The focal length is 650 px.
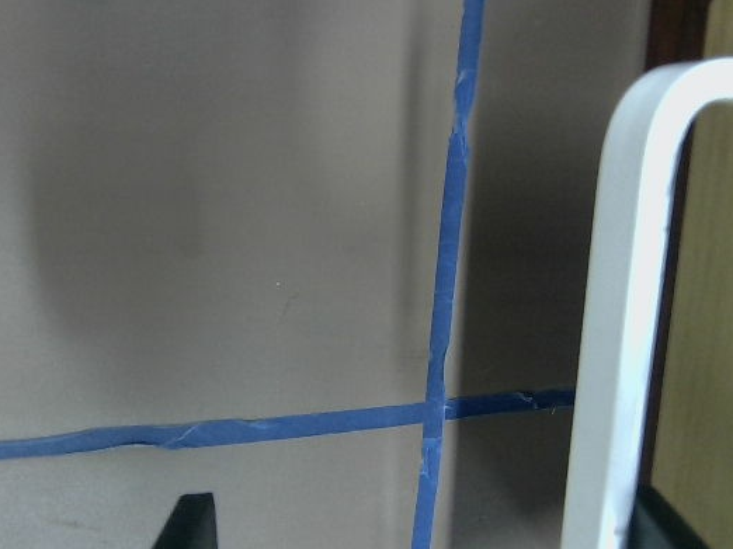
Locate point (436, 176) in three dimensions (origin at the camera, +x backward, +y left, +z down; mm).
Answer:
(-276, -30, -42)

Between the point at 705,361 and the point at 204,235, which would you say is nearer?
the point at 705,361

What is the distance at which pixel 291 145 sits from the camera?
0.25 m

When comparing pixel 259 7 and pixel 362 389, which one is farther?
pixel 362 389

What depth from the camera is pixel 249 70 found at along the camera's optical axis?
0.24 m

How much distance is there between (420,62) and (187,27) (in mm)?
92

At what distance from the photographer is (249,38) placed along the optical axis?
238 mm

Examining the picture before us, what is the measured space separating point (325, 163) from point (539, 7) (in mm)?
117

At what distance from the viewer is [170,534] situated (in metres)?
0.13

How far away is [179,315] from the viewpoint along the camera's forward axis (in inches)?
9.78

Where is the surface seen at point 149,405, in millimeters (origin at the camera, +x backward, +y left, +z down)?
(-251, 84, 51)

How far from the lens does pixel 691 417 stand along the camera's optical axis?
0.606ft

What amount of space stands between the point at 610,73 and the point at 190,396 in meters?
0.23

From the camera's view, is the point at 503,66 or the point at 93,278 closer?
the point at 93,278

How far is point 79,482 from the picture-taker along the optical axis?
0.25 m

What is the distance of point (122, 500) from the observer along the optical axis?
10.03 inches

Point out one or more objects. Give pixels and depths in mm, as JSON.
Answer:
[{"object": "pale handle", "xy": [622, 325], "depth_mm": 147}]

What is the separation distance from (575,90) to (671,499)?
180mm
